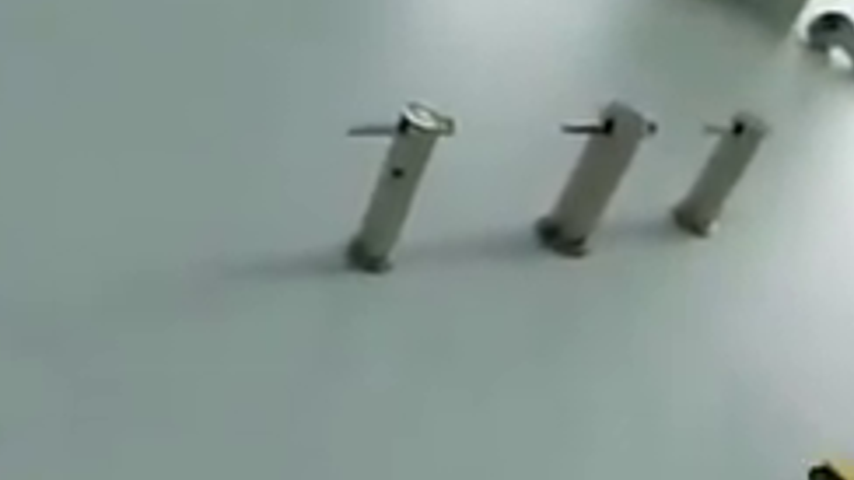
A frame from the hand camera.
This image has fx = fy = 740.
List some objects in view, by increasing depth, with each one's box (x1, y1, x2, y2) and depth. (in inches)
silver metal cylinder: [346, 102, 455, 273]; 9.3 in
silver metal cylinder: [536, 102, 658, 256]; 11.0 in
silver metal cylinder: [672, 112, 770, 235]; 12.9 in

